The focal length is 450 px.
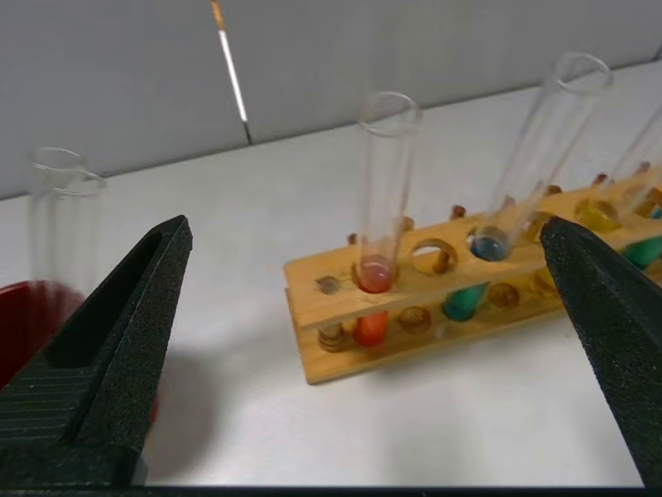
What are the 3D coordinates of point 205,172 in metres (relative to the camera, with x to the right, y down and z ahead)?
(-0.109, -0.066, 0.390)

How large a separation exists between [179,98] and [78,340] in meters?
0.31

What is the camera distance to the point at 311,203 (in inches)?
14.28

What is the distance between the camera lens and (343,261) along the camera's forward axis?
8.77 inches

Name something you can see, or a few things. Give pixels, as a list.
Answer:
- empty tube (61, 213)

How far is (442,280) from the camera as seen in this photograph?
21.5 centimetres

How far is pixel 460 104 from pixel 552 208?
223mm

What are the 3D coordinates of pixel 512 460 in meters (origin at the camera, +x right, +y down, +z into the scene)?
(0.101, 0.117, 0.251)

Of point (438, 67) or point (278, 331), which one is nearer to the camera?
point (278, 331)

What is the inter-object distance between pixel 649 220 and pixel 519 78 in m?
0.24

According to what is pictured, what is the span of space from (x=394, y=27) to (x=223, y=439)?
31.7 cm

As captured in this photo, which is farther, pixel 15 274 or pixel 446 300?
pixel 15 274

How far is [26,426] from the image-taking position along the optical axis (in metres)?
0.07

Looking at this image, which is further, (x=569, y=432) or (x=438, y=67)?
(x=438, y=67)

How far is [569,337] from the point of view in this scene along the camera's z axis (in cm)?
29.0

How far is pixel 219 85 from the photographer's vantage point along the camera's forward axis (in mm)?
352

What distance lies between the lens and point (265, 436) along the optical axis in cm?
26.4

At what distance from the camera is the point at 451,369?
282mm
